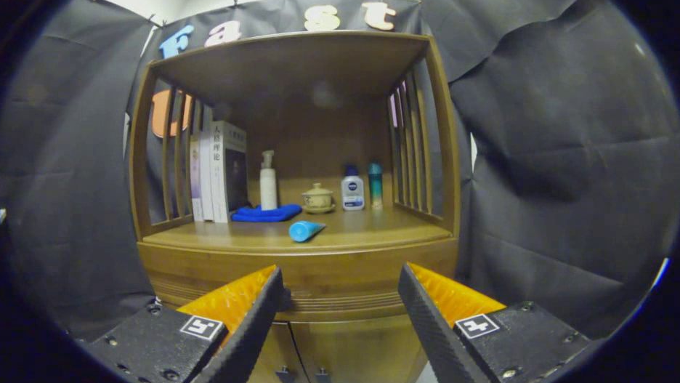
Q: ok so the point at (277,180) and the point at (208,73), which one is further away from the camera in this shot
A: The point at (277,180).
Q: What is the depth value of the point at (372,177)?
A: About 71.2 centimeters.
Q: Which one is deeper in the image, the point at (240,192) or the point at (196,78)?
A: The point at (240,192).
Q: How far is it from the point at (196,78) over to the point at (208,73)?
A: About 4.1 centimeters.
Q: how far away is the point at (264,142) from the camera in this shot
A: About 71.0 centimeters.
